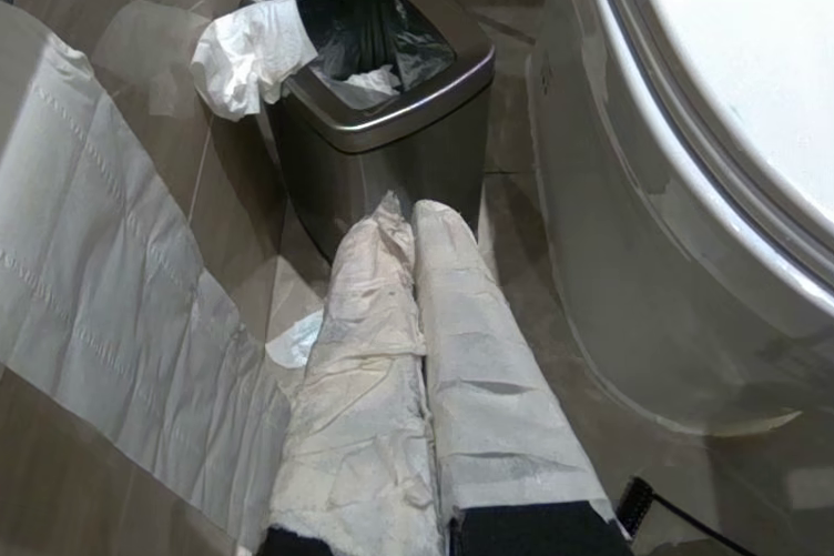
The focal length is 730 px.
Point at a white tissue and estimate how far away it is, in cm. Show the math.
Pixel: (254, 50)
Opposite edges: (194, 83), (307, 36)
Apparent size = sqrt((307 - 194)**2 + (83 - 36)**2) = 122 px
Physical size ~ 10.4 cm
Depth = focal length * physical size / apparent size = 730 * 10.4 / 122 = 62.2 cm
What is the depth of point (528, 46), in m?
1.028
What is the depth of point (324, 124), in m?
0.605
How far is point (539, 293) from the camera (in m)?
0.819
